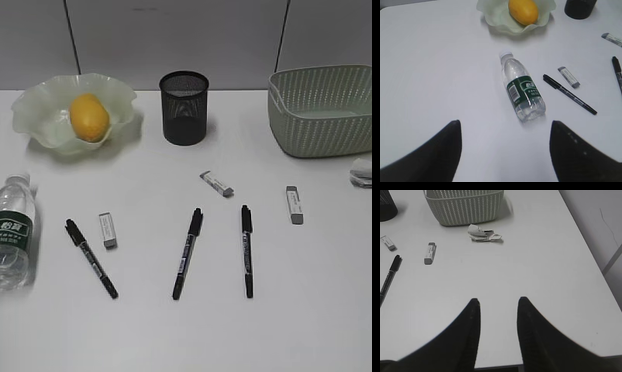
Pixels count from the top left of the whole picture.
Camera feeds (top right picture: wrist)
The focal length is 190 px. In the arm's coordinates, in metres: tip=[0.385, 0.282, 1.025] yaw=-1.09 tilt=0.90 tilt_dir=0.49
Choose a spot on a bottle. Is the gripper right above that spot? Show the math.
Bottle: at (523, 91)
Spot straight below the gripper: (503, 173)
Offset right in the picture ≈ 0.036 m
Offset up in the picture ≈ 0.134 m
Picture right, in the arm's axes = (cos(yaw), sin(yaw)) = (cos(-1.09), sin(-1.09)) = (0.462, -0.887)
Picture up, in the arm's axes = (-sin(yaw), cos(yaw)) = (0.887, 0.462)
Move = offset right × picture right + offset up × picture up = 0.036 × (0.462, -0.887) + 0.134 × (0.887, 0.462) = (0.135, 0.030) m
New position = tip + move = (0.385, 0.282) + (0.135, 0.030) = (0.520, 0.312) m
Length of the move = √(0.135² + 0.030²) = 0.138 m
Lined up (within 0.02 m)? 0.138 ≥ 0.02, so no
